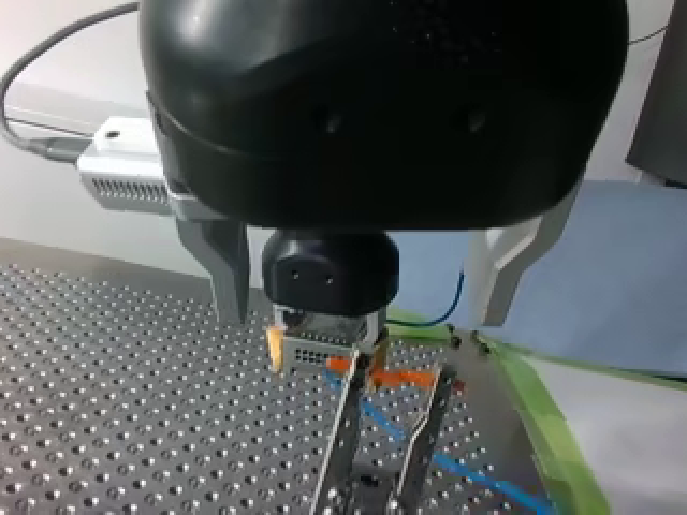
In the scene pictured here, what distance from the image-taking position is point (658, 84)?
1.230m

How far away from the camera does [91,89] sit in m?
1.252

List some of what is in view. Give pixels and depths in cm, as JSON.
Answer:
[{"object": "clip prongs", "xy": [348, 428], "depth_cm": 19.1}]

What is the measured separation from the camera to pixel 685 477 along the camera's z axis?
1.706 feet

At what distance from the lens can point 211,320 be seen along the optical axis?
0.564 meters

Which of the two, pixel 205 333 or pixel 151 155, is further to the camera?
pixel 205 333

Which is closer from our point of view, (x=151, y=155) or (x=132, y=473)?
(x=151, y=155)

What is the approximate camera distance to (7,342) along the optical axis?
457 mm

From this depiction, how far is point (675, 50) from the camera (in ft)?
3.931

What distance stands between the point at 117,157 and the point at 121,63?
1.101 metres

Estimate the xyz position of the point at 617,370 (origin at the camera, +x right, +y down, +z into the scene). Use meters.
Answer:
(0.290, 0.120, 0.706)

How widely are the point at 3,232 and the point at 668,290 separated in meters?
1.028

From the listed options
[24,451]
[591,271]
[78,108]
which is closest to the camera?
[24,451]

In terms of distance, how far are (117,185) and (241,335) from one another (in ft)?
1.034

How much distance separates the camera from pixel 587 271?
86.3 cm

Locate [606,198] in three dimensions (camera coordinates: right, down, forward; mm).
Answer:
(410, -92, 1047)

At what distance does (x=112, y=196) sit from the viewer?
0.840ft

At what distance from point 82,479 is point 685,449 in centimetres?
48.6
